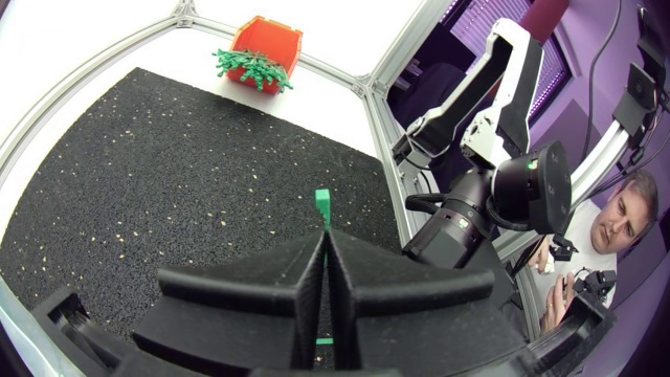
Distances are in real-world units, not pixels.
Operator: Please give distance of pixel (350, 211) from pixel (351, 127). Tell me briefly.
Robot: About 281 millimeters.
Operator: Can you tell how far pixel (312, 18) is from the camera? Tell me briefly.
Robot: Approximately 638 millimeters.
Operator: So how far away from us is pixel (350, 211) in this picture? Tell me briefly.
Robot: Around 379 millimeters.
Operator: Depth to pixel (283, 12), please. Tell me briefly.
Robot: Looks like 618 millimeters.
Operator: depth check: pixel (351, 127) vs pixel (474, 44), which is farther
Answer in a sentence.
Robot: Pixel (474, 44) is farther.
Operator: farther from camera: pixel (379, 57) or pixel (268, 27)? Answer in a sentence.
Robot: My answer is pixel (379, 57).
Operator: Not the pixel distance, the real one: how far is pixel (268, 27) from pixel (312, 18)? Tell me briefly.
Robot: Estimated: 169 millimeters.
